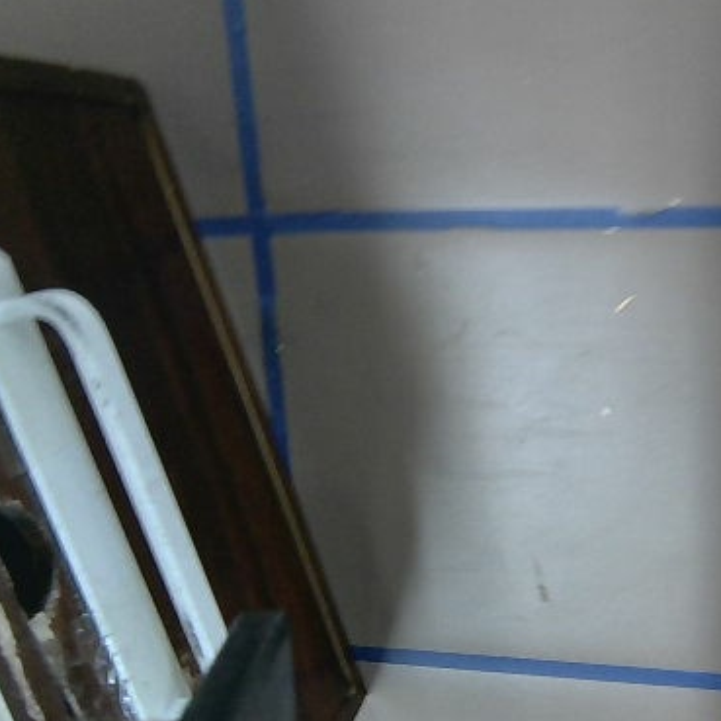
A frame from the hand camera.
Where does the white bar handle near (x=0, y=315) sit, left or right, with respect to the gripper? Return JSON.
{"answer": "left"}
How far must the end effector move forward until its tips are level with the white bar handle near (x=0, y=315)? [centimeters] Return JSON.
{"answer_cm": 14.6}
